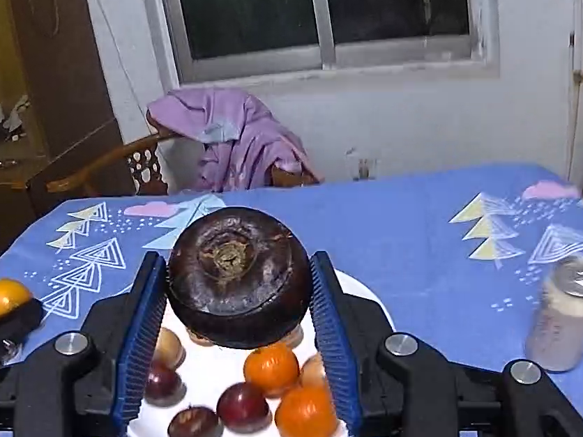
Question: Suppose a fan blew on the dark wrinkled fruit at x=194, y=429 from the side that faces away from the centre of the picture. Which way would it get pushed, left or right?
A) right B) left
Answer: A)

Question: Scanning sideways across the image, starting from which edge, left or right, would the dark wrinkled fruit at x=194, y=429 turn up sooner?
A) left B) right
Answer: A)

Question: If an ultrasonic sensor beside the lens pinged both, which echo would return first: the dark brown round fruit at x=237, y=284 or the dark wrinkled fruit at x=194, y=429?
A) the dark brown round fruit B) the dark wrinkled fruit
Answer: A)

